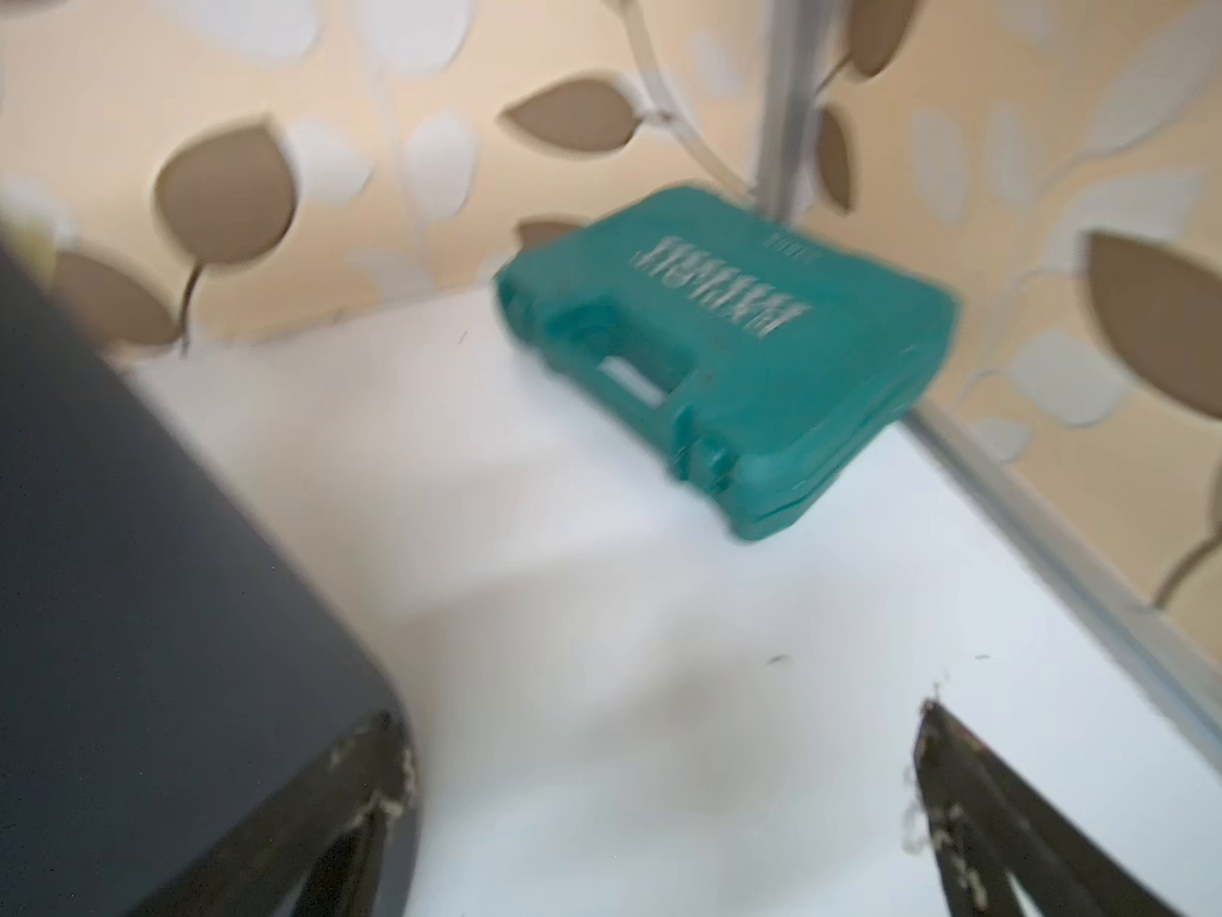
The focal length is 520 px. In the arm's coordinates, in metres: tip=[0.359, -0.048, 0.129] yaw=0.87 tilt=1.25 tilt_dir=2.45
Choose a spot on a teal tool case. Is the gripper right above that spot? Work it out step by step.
Teal tool case: at (727, 350)
Spot straight below the gripper: (670, 866)
Error right in the image ≈ 0.031 m
Error up in the image ≈ 0.180 m
Image right, in the arm's axes = (cos(yaw), sin(yaw)) = (cos(0.87), sin(0.87)) = (0.645, 0.764)
Image up, in the arm's axes = (-sin(yaw), cos(yaw)) = (-0.764, 0.645)
Move = error right * image right + error up * image up = 0.031 * (0.645, 0.764) + 0.180 * (-0.764, 0.645) = (-0.118, 0.140) m
New position = tip + move = (0.359, -0.048) + (-0.118, 0.140) = (0.241, 0.092) m
Length of the move = sqrt((-0.118)^2 + 0.140^2) = 0.183 m
Lined up (within 0.02 m)? 0.183 >= 0.02, so no
